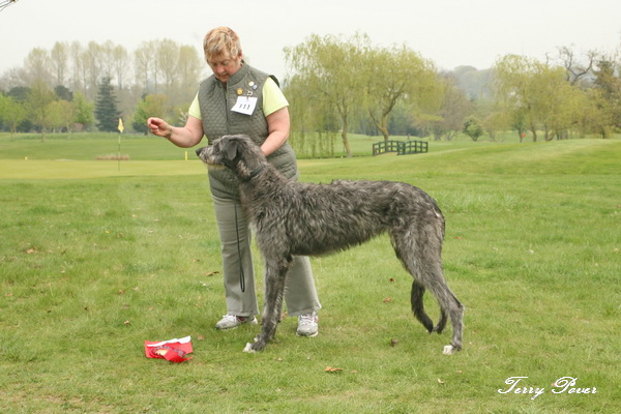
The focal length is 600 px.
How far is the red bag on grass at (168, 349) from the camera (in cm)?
495.7
